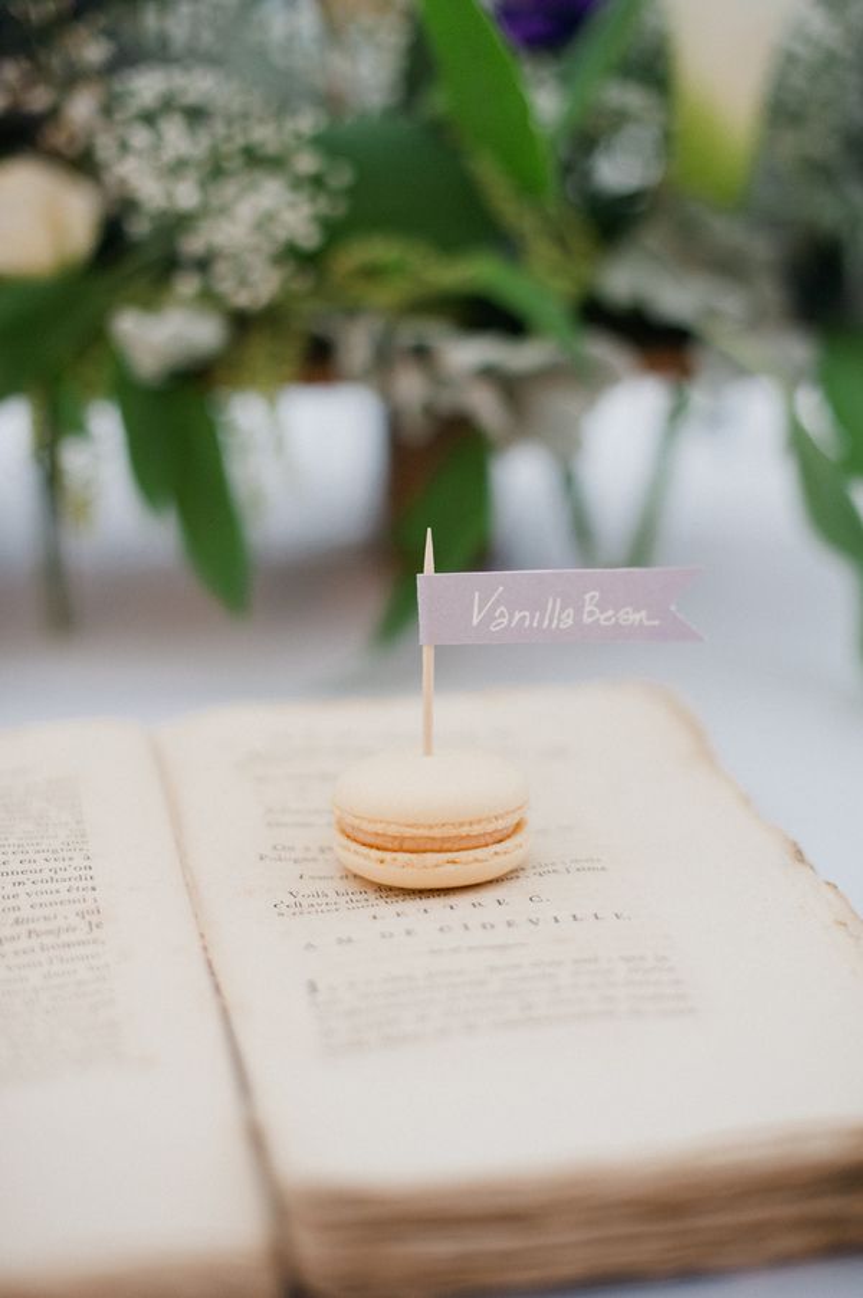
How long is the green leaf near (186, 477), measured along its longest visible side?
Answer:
0.084 metres
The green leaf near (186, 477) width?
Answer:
0.026 metres
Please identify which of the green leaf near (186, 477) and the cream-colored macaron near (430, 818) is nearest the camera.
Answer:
the cream-colored macaron
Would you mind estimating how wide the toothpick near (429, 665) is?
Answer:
0.002 metres
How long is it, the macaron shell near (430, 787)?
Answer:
0.044 metres
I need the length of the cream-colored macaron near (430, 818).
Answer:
0.043 metres
